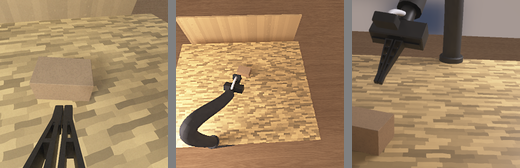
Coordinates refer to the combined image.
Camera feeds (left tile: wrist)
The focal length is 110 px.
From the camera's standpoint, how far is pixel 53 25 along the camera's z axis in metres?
0.426

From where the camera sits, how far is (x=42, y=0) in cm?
51.3

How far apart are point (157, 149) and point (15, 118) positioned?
25.4 centimetres

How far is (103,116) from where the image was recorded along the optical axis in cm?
21.7

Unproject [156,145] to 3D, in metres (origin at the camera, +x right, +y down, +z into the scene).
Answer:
(0.124, 0.106, 0.198)

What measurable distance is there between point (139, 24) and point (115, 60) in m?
0.308

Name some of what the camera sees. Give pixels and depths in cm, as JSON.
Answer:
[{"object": "box", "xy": [62, 79], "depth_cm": 19.2}]

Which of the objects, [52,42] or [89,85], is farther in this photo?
[52,42]

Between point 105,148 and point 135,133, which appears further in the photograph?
point 135,133

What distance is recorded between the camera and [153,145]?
19.7cm

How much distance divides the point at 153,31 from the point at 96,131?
0.496 m

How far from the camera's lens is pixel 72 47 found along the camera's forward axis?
349 mm

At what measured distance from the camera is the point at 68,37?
1.256 ft

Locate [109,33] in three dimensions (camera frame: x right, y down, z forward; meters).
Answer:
(0.098, -0.194, 0.428)

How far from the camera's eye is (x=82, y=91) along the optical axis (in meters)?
0.203

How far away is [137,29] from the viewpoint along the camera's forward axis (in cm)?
47.4

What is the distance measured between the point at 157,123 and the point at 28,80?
0.288 metres

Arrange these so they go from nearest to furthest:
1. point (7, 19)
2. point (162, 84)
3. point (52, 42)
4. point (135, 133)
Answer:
1. point (135, 133)
2. point (162, 84)
3. point (52, 42)
4. point (7, 19)
